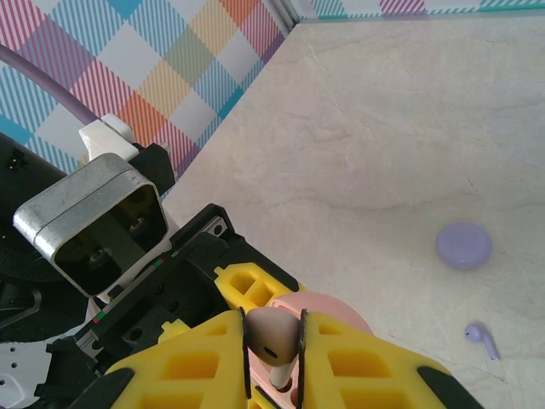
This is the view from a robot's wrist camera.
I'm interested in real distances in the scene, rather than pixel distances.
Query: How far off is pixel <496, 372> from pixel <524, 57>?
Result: 37.7 centimetres
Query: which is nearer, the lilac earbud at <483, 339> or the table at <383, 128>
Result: the lilac earbud
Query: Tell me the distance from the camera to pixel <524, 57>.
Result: 41.8 centimetres
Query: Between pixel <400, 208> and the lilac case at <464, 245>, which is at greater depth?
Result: pixel <400, 208>
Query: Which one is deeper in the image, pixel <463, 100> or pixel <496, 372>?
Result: pixel <463, 100>
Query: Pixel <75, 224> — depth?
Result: 10.5 centimetres
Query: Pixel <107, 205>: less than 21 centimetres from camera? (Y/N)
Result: Y
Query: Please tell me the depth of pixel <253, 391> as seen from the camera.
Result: 12.6 centimetres
